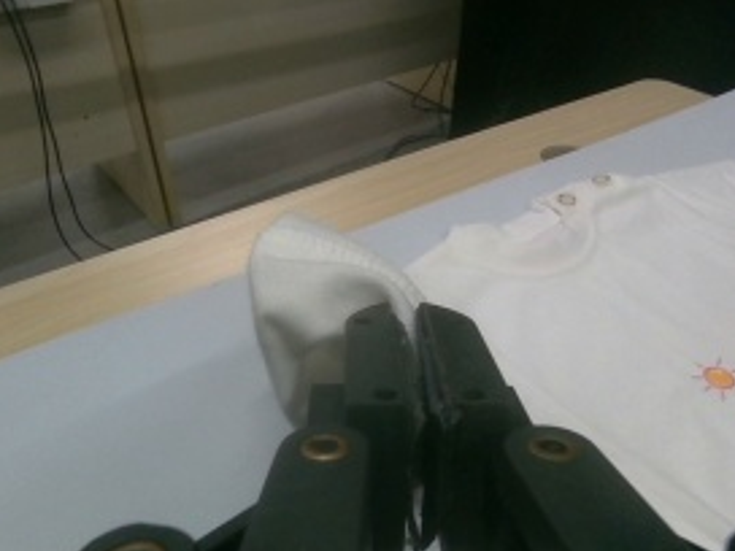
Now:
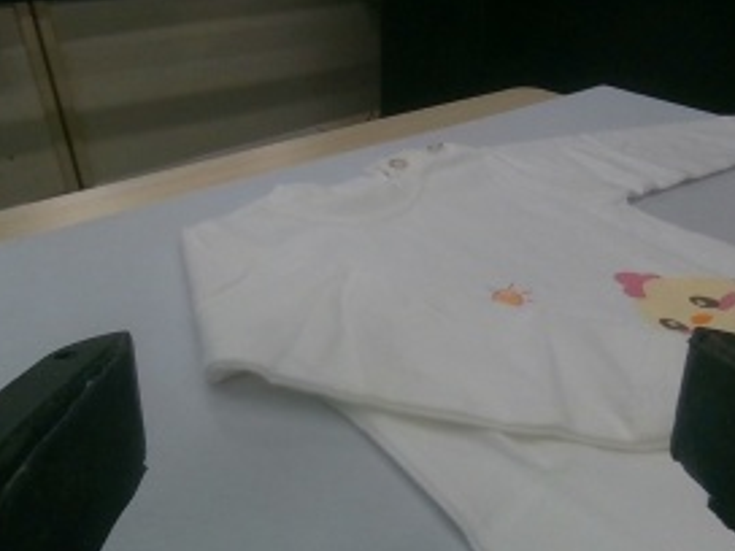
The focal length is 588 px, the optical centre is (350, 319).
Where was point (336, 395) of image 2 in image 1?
hidden
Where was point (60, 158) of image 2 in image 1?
[133, 117]
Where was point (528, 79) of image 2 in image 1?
[630, 49]
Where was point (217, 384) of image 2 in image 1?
hidden
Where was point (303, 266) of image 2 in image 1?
[508, 332]
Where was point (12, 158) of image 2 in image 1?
[88, 117]
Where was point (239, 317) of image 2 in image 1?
hidden
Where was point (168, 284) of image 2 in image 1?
hidden
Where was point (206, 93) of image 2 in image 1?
[277, 47]
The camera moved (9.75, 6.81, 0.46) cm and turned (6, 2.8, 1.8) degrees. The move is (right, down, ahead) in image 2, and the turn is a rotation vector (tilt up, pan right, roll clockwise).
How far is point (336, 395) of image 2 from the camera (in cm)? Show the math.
Same point in image 1: hidden, so can't triangulate
Estimated depth ≈ 23.3 cm
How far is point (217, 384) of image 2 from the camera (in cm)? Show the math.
Same point in image 1: hidden, so can't triangulate
Estimated depth ≈ 25.0 cm
